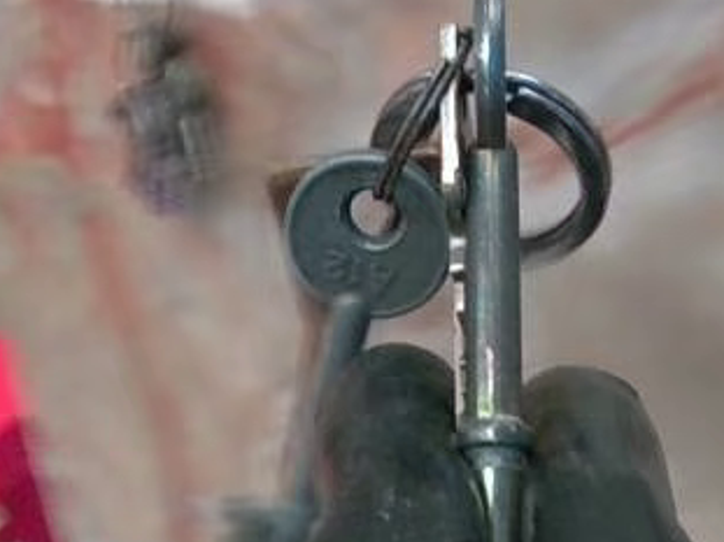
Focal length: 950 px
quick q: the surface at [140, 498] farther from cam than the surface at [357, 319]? Yes
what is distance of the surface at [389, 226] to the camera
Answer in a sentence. Looking through the camera, the surface at [389, 226] is about 11.2 cm away.
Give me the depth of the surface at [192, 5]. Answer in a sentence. By my estimate, the surface at [192, 5] is 40.8 cm from the camera.
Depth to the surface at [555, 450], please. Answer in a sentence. Seen from the camera, the surface at [555, 450] lies at a depth of 8.2 cm.
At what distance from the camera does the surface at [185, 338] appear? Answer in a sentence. Seen from the camera, the surface at [185, 338] lies at a depth of 49.1 cm.
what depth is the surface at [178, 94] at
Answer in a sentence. The distance between the lens and the surface at [178, 94] is 41.1 cm.
